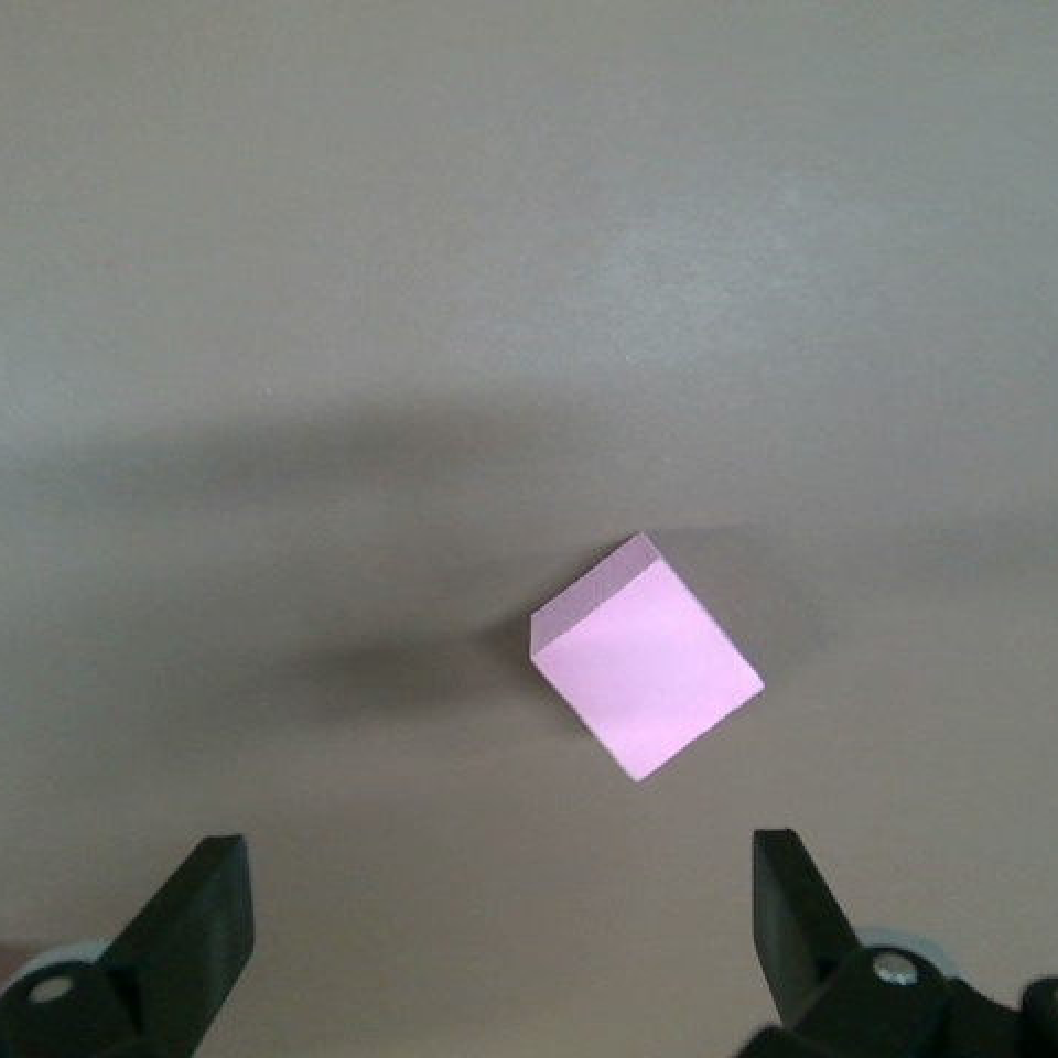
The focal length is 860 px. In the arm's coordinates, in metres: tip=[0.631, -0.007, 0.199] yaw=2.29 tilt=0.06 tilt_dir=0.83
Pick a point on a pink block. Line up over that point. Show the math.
Pink block: pixel (627, 640)
Spot straight below the gripper: (527, 592)
Gap right in the picture ≈ 0.036 m
Gap up in the picture ≈ -0.003 m
Picture right, in the arm's axes = (cos(yaw), sin(yaw)) = (cos(2.29), sin(2.29)) = (-0.659, 0.752)
Picture up, in the arm's axes = (-sin(yaw), cos(yaw)) = (-0.752, -0.659)
Move = gap right × picture right + gap up × picture up = 0.036 × (-0.659, 0.752) + (-0.003) × (-0.752, -0.659) = (-0.021, 0.029) m
Target = tip + move = (0.631, -0.007) + (-0.021, 0.029) = (0.610, 0.022) m
Distance to move = √((-0.021)² + 0.029²) = 0.036 m
Already lined up (within 0.02 m)? 0.036 ≥ 0.02, so no
